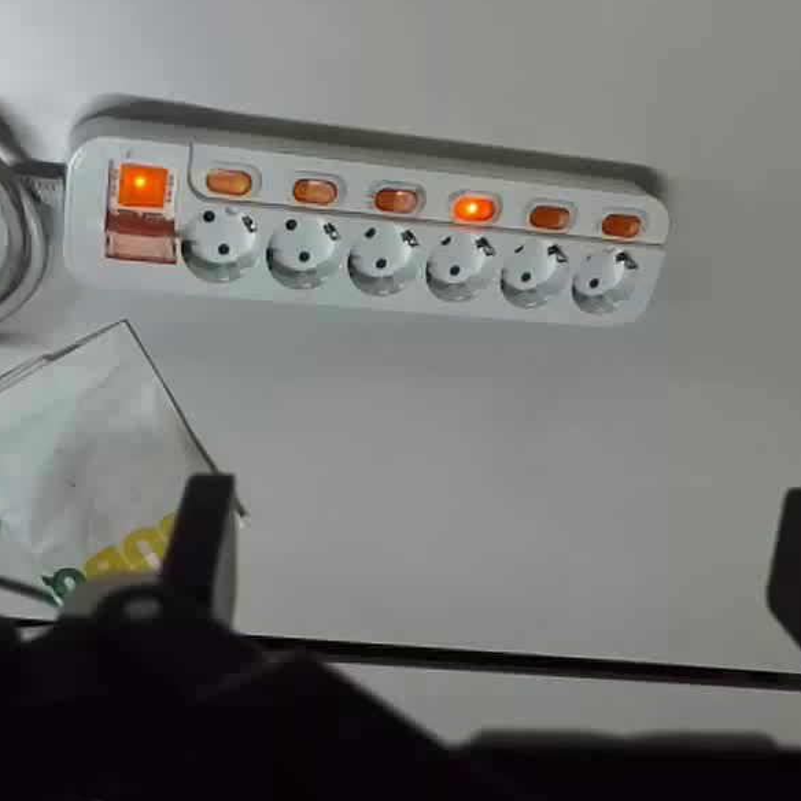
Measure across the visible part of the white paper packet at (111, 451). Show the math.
Real size ~ 11.7 cm
Edges: (2, 522), (179, 409)
Apparent size = sqrt((179 - 2)**2 + (522 - 409)**2) = 210 px
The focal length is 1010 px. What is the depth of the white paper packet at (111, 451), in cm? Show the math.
Depth = focal length * real size / apparent size = 1010 * 11.7 / 210 = 56.3 cm
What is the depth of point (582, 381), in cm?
62.2
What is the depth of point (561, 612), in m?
0.72
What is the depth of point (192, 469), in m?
0.59
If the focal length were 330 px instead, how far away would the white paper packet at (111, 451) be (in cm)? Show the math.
Depth = focal length * real size / apparent size = 330 * 11.7 / 210 = 18.4 cm
